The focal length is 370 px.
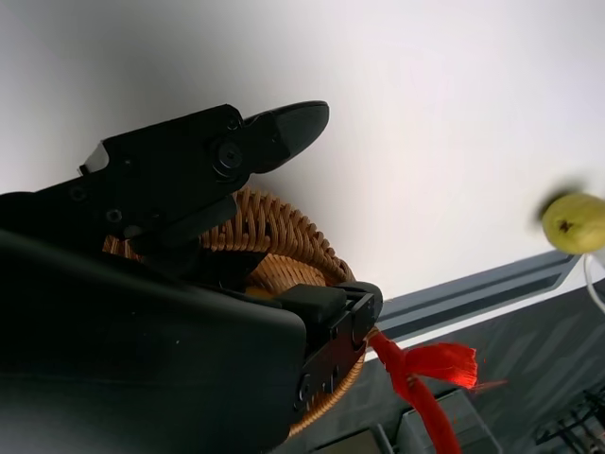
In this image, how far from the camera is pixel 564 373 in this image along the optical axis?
10.694 feet

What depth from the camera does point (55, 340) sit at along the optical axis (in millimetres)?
48

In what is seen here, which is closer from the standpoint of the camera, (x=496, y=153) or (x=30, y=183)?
(x=30, y=183)

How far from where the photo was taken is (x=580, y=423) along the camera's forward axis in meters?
3.89

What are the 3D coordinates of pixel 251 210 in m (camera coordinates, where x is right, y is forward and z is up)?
(-0.020, 0.141, 0.007)

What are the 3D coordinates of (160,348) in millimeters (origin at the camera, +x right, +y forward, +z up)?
(-22, 57, -18)

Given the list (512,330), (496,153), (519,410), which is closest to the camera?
(496,153)

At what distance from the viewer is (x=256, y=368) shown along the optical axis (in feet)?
0.24

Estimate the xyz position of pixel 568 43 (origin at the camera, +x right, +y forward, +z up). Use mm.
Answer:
(174, 243, 124)

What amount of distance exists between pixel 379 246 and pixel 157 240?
0.25m

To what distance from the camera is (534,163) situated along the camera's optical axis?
0.31 metres

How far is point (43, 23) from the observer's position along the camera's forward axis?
149mm

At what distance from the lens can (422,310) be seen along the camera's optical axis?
0.41m

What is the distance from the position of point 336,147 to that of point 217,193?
157 mm

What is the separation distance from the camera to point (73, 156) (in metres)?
0.18

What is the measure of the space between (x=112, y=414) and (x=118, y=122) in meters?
0.16

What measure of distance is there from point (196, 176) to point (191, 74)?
0.12 m

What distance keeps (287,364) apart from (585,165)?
1.236 ft

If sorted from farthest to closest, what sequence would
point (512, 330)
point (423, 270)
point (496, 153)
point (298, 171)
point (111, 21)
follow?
point (512, 330) → point (423, 270) → point (496, 153) → point (298, 171) → point (111, 21)

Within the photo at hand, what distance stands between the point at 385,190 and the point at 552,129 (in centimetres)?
14.7

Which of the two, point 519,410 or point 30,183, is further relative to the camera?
point 519,410

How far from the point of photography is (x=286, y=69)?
0.19m
